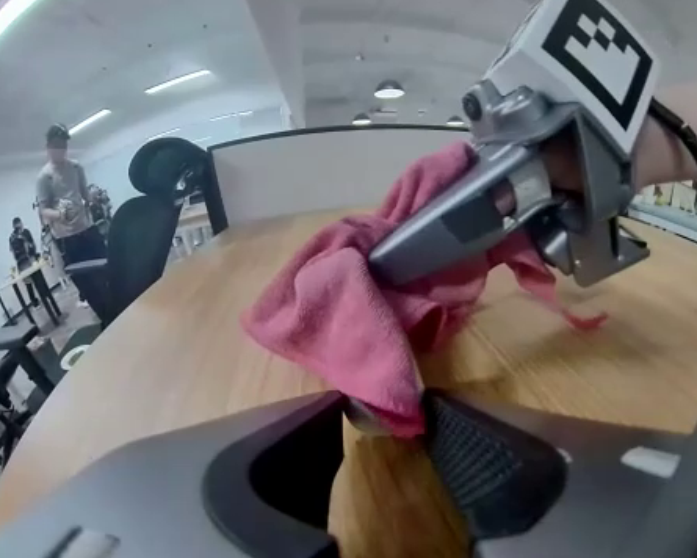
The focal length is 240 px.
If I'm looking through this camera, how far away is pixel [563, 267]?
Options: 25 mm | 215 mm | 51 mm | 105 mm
105 mm

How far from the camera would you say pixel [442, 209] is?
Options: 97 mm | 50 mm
97 mm

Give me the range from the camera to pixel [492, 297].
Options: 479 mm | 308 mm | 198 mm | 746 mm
198 mm

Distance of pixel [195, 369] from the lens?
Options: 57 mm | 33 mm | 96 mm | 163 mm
163 mm

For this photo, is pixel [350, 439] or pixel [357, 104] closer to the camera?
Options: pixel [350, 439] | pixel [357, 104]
pixel [350, 439]

